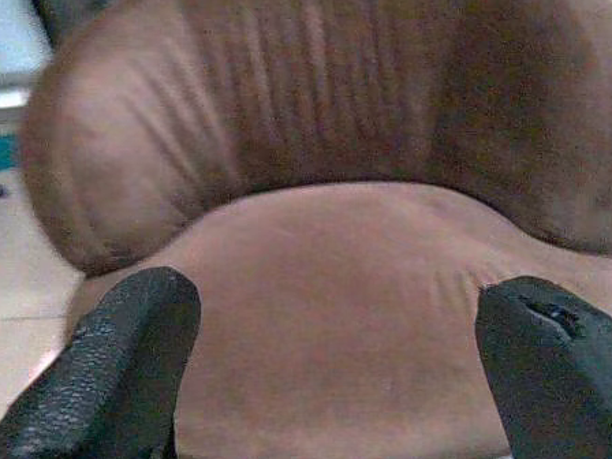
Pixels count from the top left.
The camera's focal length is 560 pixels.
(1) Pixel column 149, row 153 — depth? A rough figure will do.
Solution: about 0.85 metres
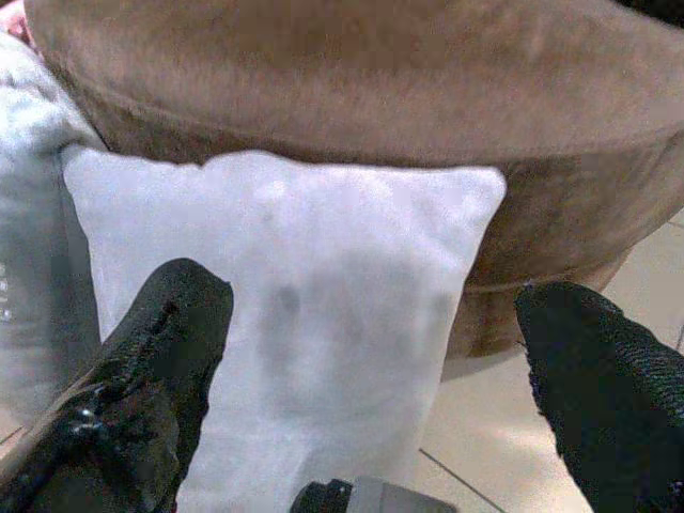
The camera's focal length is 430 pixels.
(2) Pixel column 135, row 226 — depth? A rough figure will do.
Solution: about 0.26 metres
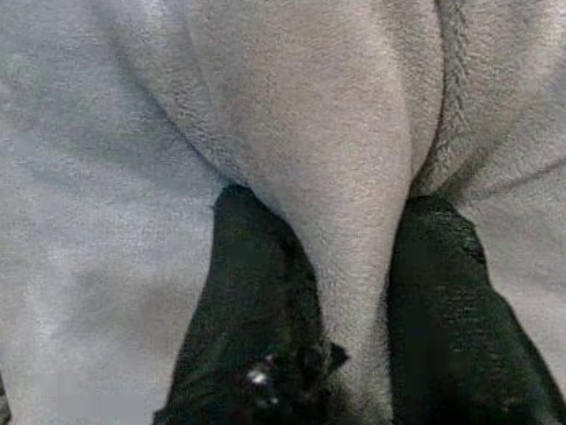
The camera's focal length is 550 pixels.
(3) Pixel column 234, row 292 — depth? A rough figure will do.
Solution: about 0.07 metres
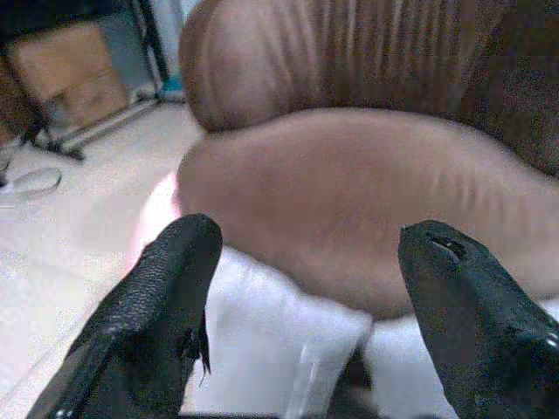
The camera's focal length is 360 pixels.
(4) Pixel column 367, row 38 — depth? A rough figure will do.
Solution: about 0.79 metres
